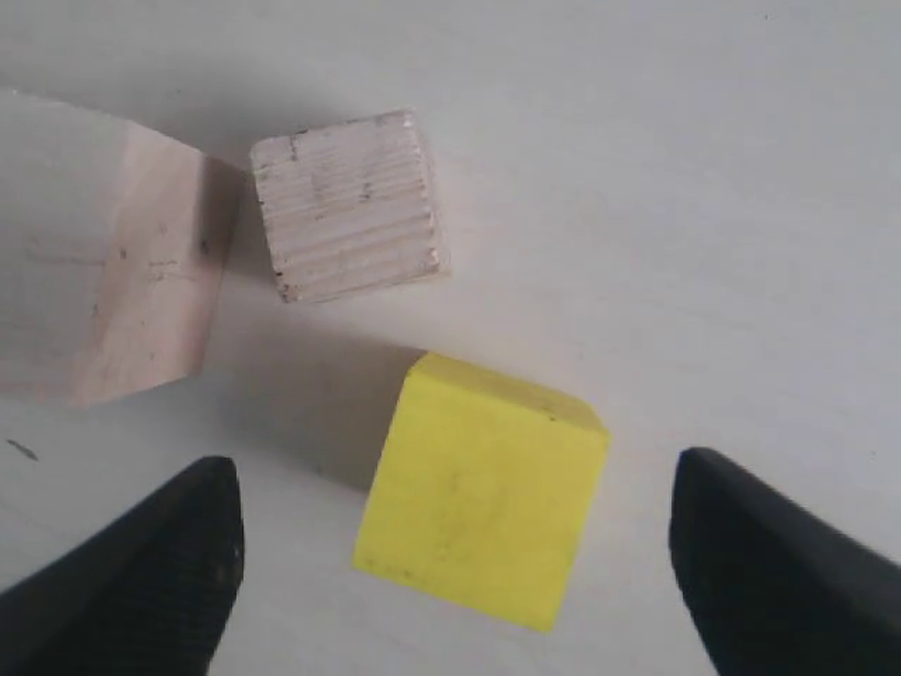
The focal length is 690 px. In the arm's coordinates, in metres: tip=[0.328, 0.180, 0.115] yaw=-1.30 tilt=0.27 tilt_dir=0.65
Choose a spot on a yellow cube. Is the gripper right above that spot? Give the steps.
Yellow cube: pixel (493, 457)
Going straight down, the gripper lands at: (475, 401)
Error right in the image ≈ 0.005 m
Error up in the image ≈ -0.015 m
Image right, in the arm's axes = (cos(yaw), sin(yaw)) = (cos(-1.30), sin(-1.30)) = (0.267, -0.964)
Image up, in the arm's axes = (-sin(yaw), cos(yaw)) = (0.964, 0.267)
Move = error right × image right + error up × image up = 0.005 × (0.267, -0.964) + (-0.015) × (0.964, 0.267) = (-0.013, -0.009) m
New position = tip + move = (0.328, 0.180) + (-0.013, -0.009) = (0.315, 0.171) m
Length of the move = √((-0.013)² + (-0.009)²) = 0.016 m
Lined up (within 0.02 m)? 0.016 < 0.02, so yes
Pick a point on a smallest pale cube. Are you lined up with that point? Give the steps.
Smallest pale cube: pixel (345, 190)
Going straight down, the gripper lands at: (475, 401)
Error right in the image ≈ -0.041 m
Error up in the image ≈ 0.059 m
Image right, in the arm's axes = (cos(yaw), sin(yaw)) = (cos(-1.30), sin(-1.30)) = (0.267, -0.964)
Image up, in the arm's axes = (-sin(yaw), cos(yaw)) = (0.964, 0.267)
Move = error right × image right + error up × image up = -0.041 × (0.267, -0.964) + 0.059 × (0.964, 0.267) = (0.046, 0.055) m
New position = tip + move = (0.328, 0.180) + (0.046, 0.055) = (0.374, 0.235) m
Length of the move = √(0.046² + 0.055²) = 0.072 m
Lined up (within 0.02 m)? 0.072 ≥ 0.02, so no
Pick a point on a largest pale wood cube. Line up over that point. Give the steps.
Largest pale wood cube: pixel (117, 217)
Going straight down, the gripper lands at: (475, 401)
Error right in the image ≈ -0.094 m
Error up in the image ≈ 0.049 m
Image right, in the arm's axes = (cos(yaw), sin(yaw)) = (cos(-1.30), sin(-1.30)) = (0.267, -0.964)
Image up, in the arm's axes = (-sin(yaw), cos(yaw)) = (0.964, 0.267)
Move = error right × image right + error up × image up = -0.094 × (0.267, -0.964) + 0.049 × (0.964, 0.267) = (0.022, 0.104) m
New position = tip + move = (0.328, 0.180) + (0.022, 0.104) = (0.350, 0.284) m
Length of the move = √(0.022² + 0.104²) = 0.106 m
Lined up already (within 0.02 m)? 0.106 ≥ 0.02, so no
